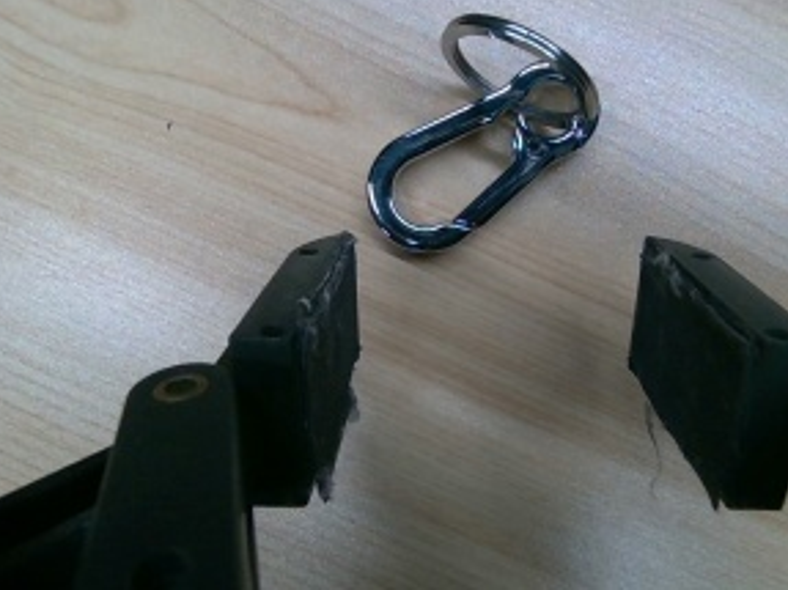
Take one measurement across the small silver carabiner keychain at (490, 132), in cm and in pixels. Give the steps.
Actual size ~ 4.9 cm
Endpoints: (427, 251), (542, 38)
Size in pixels = sqrt((542 - 427)**2 + (251 - 38)**2) = 242 px
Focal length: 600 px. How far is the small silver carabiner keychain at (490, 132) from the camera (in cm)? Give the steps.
Depth = focal length * actual size / size in pixels = 600 * 4.9 / 242 = 12.1 cm
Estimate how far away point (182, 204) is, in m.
0.122
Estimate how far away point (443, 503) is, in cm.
11.7
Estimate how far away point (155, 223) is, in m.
0.122
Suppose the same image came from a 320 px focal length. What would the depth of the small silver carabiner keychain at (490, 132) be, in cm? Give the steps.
Depth = focal length * actual size / size in pixels = 320 * 4.9 / 242 = 6.5 cm
